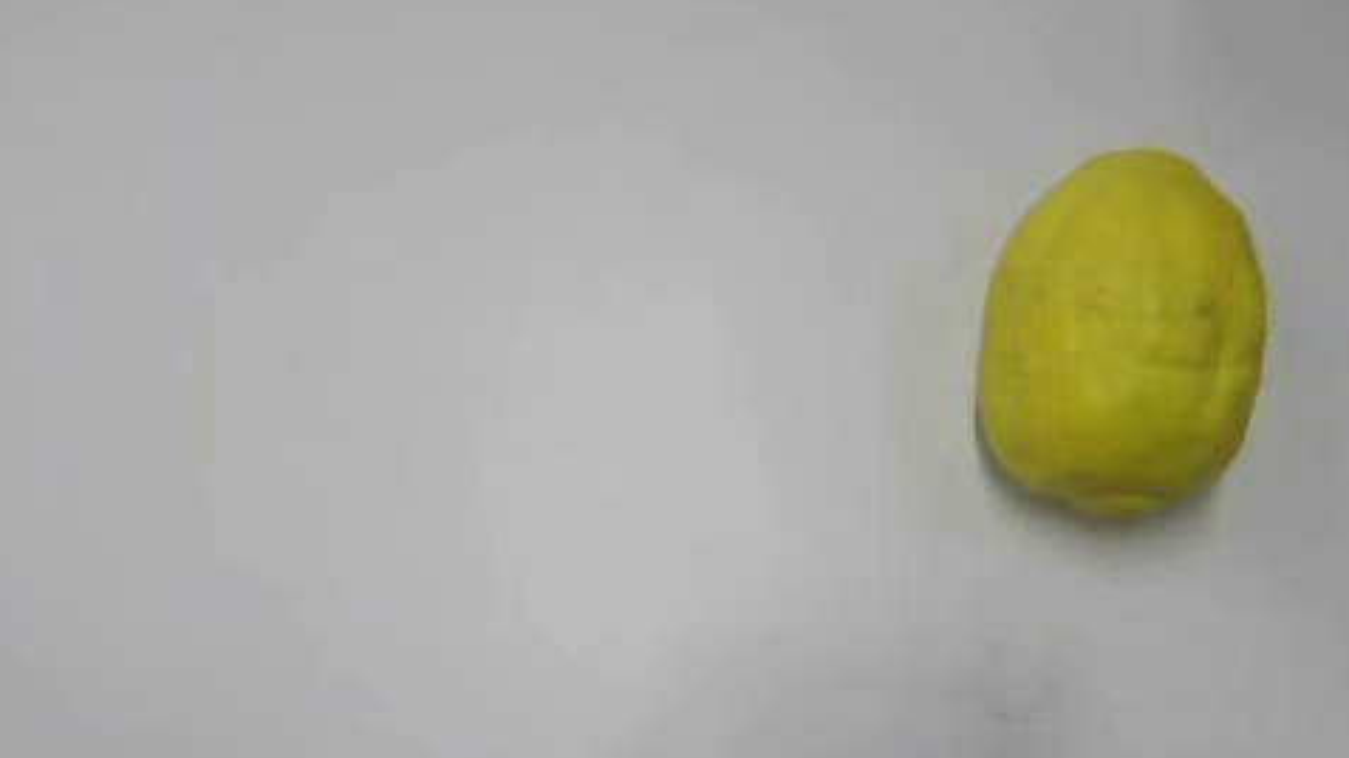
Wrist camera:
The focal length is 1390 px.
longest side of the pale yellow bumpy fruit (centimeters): 7.5
